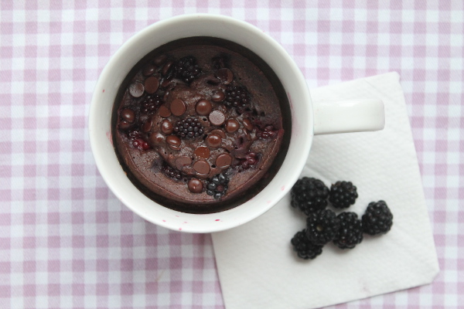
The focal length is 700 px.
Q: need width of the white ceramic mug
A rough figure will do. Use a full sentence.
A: The estimated width of the white ceramic mug is 5 inches.
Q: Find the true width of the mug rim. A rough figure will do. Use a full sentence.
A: To grasp the mug rim, the gripper must open about 4 inches.
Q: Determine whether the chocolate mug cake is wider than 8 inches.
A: No.
